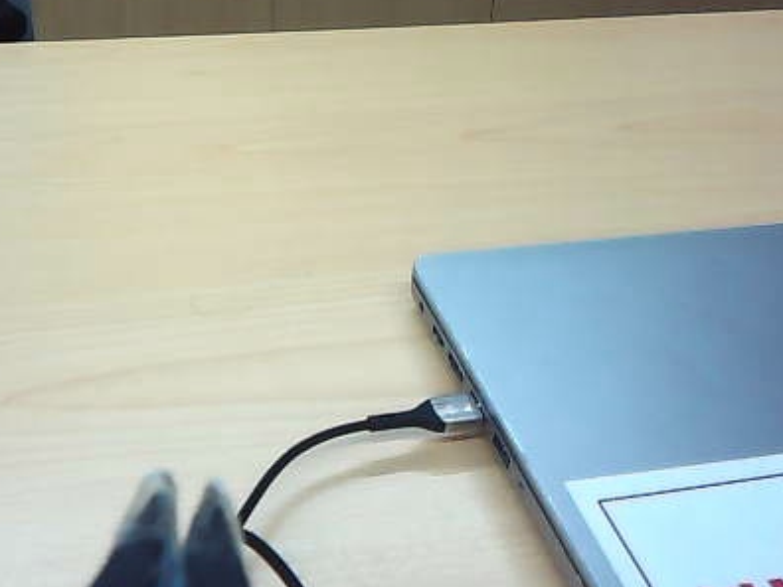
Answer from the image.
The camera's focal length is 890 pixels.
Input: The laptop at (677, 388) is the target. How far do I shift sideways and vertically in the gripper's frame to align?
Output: Right 15.3 cm and down 14.7 cm
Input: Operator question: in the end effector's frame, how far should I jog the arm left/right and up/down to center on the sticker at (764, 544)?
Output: Right 15.2 cm and down 14.6 cm
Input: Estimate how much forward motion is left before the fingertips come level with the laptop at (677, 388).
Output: 18.0 cm
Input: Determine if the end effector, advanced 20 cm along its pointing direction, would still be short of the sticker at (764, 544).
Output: No
